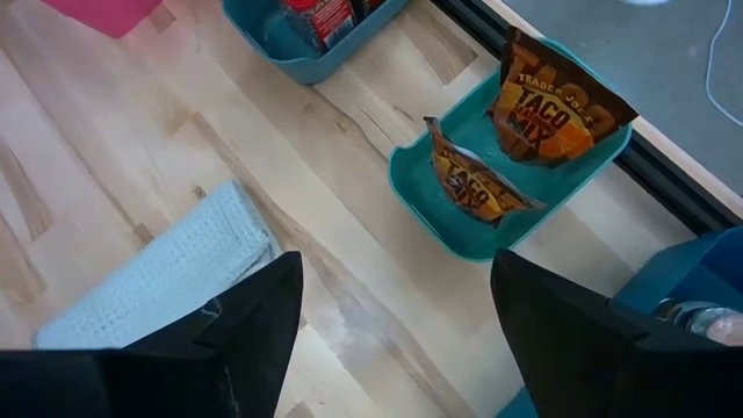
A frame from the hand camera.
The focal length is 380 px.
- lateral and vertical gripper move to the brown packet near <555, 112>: 10cm to the right; 3cm up
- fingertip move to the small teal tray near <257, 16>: 11cm to the left; 10cm up; 28cm forward
